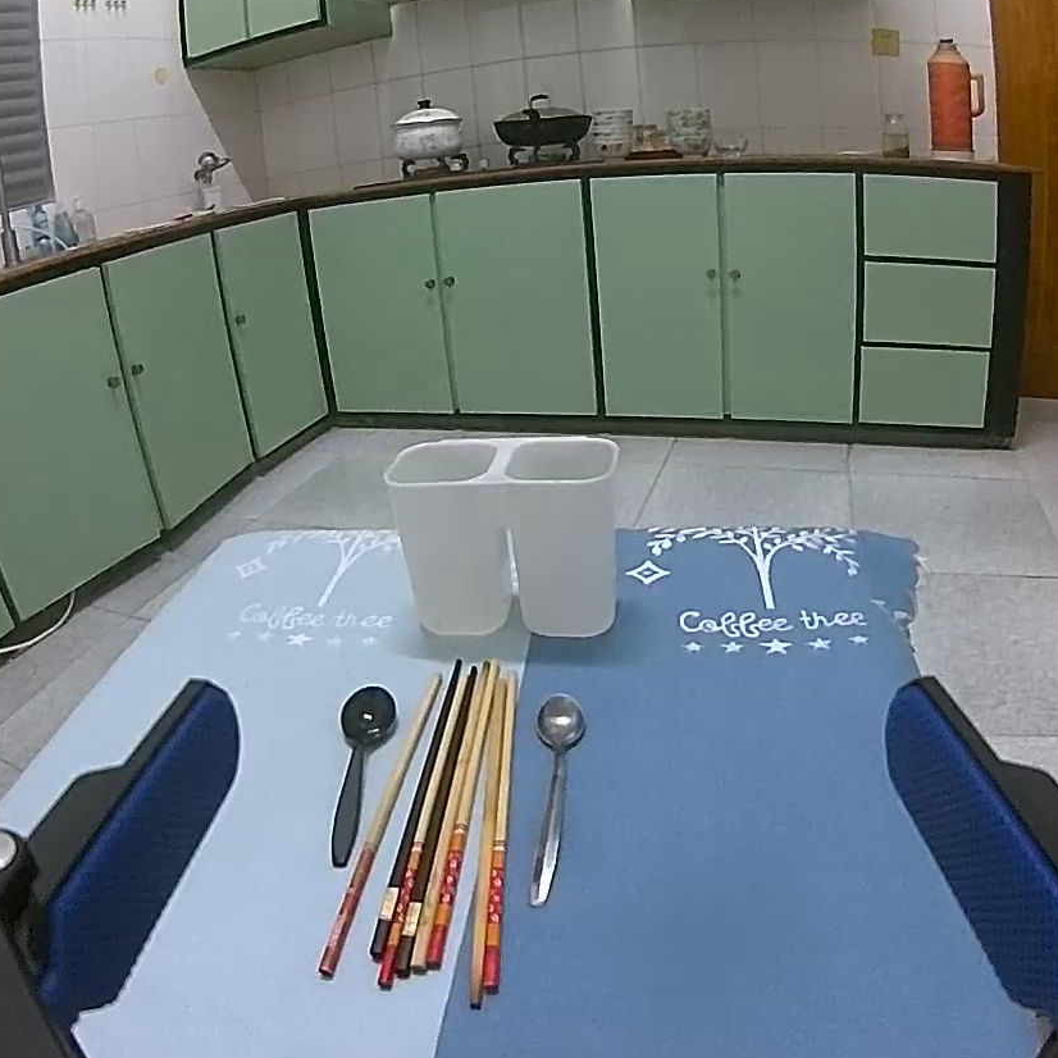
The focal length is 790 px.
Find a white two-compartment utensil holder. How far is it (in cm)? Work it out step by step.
Location: (543, 491)
Edges: (401, 536), (614, 536)
Size in the image = 614 - 401 = 213 px
Physical size ≈ 14.2 cm
Distance = focal length * physical size / size in the image = 790 * 14.2 / 213 = 52.7 cm
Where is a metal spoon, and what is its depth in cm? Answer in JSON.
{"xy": [557, 721], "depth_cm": 45.2}
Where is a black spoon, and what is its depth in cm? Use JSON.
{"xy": [372, 710], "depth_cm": 46.4}
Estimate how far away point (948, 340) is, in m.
1.907
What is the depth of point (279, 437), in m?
2.302
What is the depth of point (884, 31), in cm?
206.0
